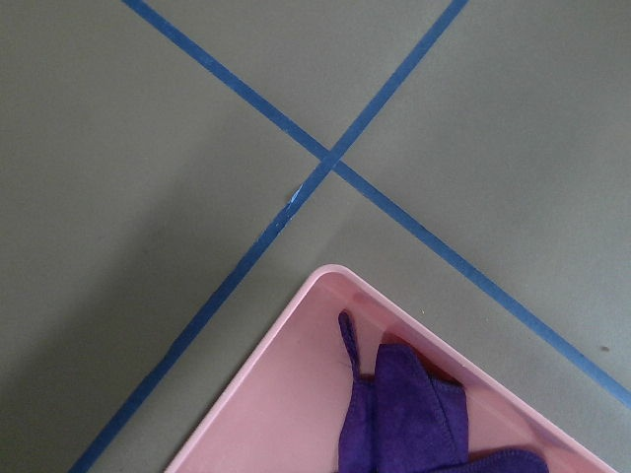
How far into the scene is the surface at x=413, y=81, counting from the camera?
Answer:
Seen from the camera, the surface at x=413, y=81 lies at a depth of 14.1 in.
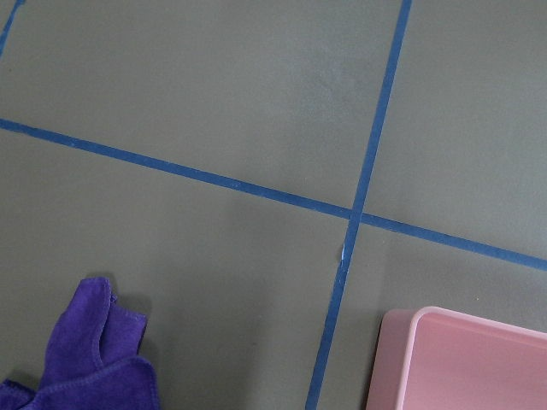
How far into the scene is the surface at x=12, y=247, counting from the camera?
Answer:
Seen from the camera, the surface at x=12, y=247 lies at a depth of 14.9 in.
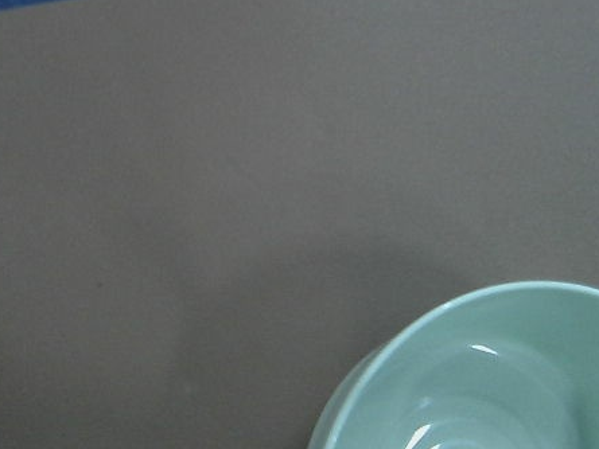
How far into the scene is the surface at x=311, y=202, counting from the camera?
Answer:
Seen from the camera, the surface at x=311, y=202 lies at a depth of 8.0 in.
